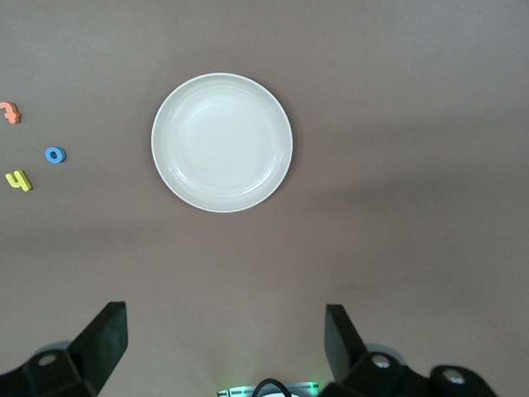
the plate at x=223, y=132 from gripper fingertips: 35cm
